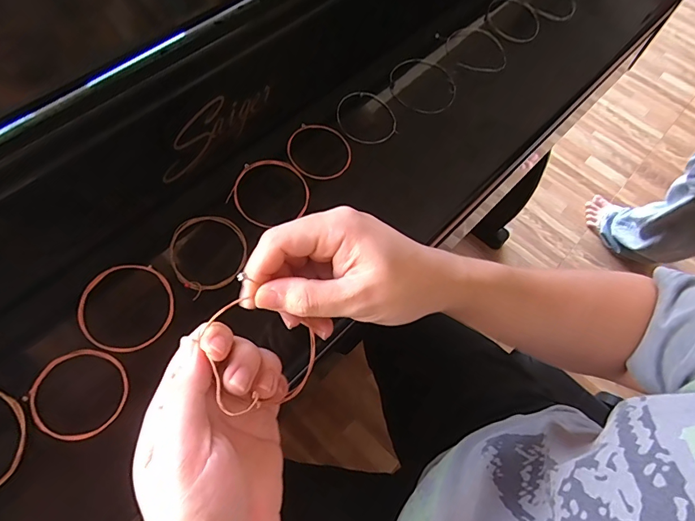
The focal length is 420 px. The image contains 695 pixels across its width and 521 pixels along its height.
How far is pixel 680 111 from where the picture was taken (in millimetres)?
1426

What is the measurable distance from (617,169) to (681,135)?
0.278 metres

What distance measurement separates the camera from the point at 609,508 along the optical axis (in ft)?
0.711

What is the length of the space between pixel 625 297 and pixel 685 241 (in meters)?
0.904

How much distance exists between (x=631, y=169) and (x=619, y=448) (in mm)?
1383

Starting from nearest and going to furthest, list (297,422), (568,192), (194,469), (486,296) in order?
(194,469), (486,296), (297,422), (568,192)

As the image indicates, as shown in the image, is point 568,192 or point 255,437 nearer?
point 255,437

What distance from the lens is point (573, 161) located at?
52.26 inches

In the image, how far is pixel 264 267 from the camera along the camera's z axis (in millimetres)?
227

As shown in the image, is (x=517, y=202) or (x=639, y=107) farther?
(x=639, y=107)

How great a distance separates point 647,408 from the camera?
0.814 ft

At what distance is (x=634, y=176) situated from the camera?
1322 millimetres

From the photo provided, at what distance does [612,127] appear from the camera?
4.527 feet

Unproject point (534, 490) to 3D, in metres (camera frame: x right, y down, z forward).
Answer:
(0.135, 0.166, 0.304)

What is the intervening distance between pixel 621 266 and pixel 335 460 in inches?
38.14

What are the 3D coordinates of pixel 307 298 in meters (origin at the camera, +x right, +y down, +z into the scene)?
(-0.022, 0.020, 0.226)

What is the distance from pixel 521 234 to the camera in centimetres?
124.2

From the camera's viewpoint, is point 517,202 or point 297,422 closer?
point 297,422

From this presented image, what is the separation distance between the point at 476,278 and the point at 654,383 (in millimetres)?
175

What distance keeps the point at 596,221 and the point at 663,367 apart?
43.63 inches

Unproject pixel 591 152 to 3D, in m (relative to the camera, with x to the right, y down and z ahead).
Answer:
(0.775, -0.342, 1.338)

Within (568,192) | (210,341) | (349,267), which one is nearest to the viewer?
(210,341)

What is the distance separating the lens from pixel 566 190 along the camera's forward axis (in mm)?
1306
